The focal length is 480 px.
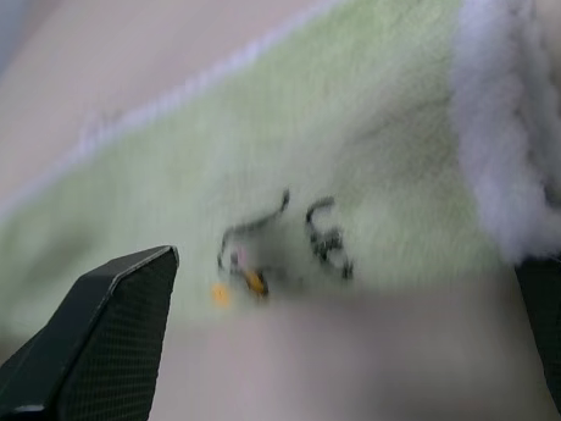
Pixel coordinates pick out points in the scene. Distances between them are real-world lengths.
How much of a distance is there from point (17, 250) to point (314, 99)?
22.6 cm

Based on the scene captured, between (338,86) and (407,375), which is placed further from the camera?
(338,86)

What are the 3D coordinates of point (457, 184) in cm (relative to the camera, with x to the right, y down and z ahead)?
(3.5, -0.5, 9.4)

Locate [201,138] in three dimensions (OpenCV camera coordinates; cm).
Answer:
(-2.9, -2.7, 18.3)

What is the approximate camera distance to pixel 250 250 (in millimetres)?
138

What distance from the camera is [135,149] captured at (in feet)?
0.725

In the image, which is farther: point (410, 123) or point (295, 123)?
point (295, 123)

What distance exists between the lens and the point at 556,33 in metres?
0.096

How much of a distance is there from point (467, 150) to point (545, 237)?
0.022m

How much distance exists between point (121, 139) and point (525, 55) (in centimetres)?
18.8

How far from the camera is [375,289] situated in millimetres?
105

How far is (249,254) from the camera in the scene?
13.8cm

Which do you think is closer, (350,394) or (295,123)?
(350,394)

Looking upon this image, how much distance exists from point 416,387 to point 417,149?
0.049m

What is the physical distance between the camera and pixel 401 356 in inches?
3.95

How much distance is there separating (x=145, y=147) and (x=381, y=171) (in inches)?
5.45

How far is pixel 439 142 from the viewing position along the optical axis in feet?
0.320

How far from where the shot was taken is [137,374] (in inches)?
3.07

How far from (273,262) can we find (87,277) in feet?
0.197

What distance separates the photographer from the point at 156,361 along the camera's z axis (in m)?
0.089

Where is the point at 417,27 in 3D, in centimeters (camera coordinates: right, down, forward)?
(3.2, -4.3, 11.3)

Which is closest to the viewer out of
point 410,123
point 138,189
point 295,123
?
point 410,123

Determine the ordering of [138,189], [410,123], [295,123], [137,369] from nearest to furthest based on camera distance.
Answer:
[137,369] < [410,123] < [295,123] < [138,189]
